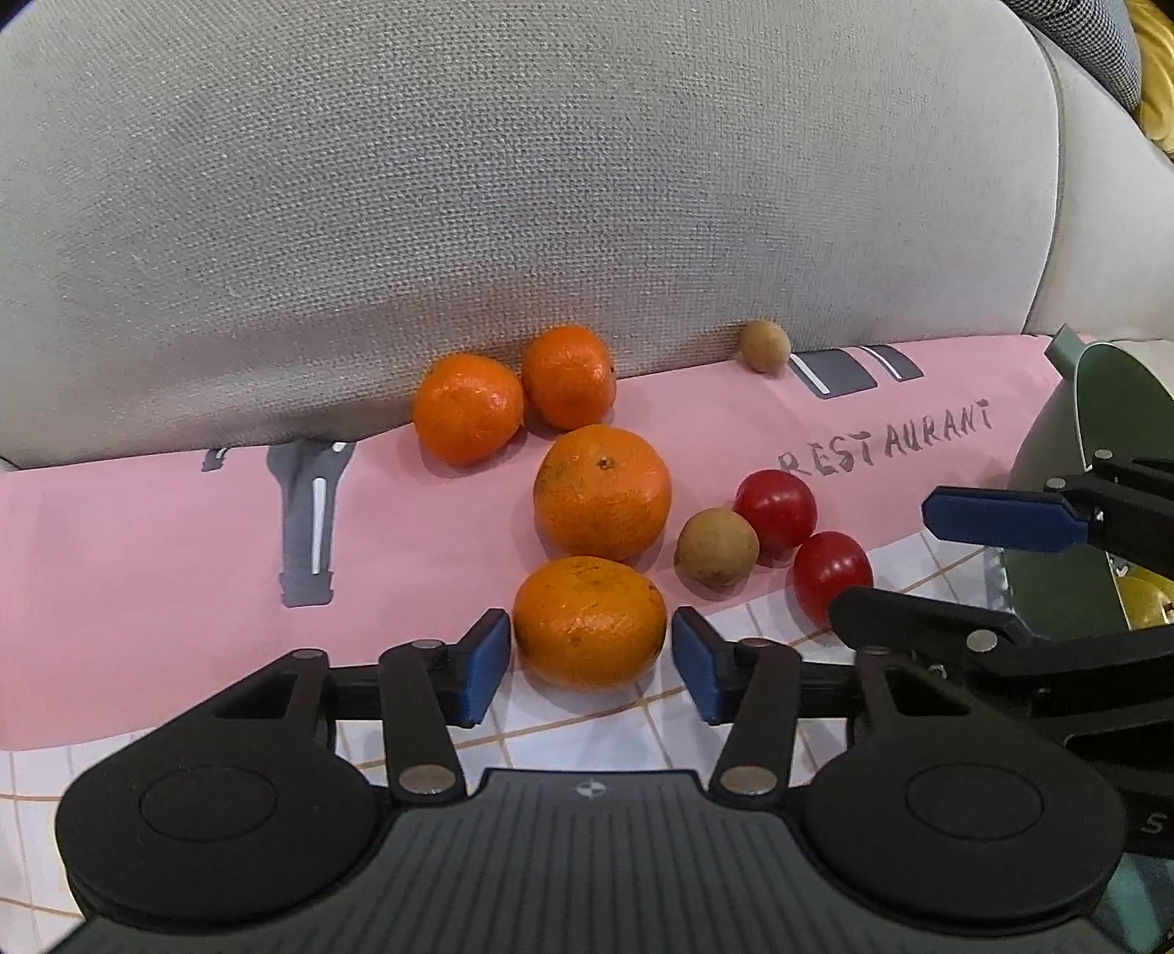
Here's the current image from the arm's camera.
### i wonder if the small brown fruit at (715, 544) is wider than 5cm
True or false?
False.

### Give me the range from the camera to the red tomato-like fruit at (772, 501). (Unit: cm)
About 18.6cm.

